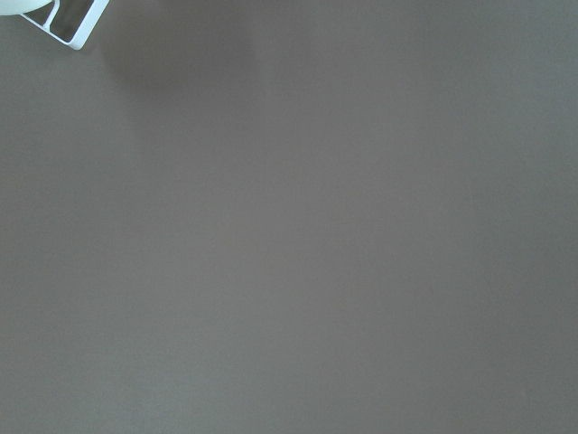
[request] Is pixel [332, 51] less than 20 centimeters from the camera? Write 1 for yes and 0 for no.
[reply] 0
[request] Can you tell how far pixel [121, 234] is from the camera? Give it in cm. A rough figure will do. Number only.
[reply] 35
[request] What distance separates pixel [62, 283] from pixel [309, 217]? Give it in cm. A rough figure will do. Number only.
[reply] 22
[request] Pixel [424, 28] closer than 20 centimeters to the lens? Write 1 for yes and 0 for no.
[reply] 0
[request] Estimate the camera's range to pixel [222, 183]. Give it in cm. A rough figure will do. Number only.
[reply] 34
[request] depth of pixel [62, 283]
Give it in cm. A rough figure will do. Number only.
[reply] 35
[request] Is pixel [309, 217] more than 20 centimeters from where the picture was taken? Write 1 for yes and 0 for no.
[reply] 1
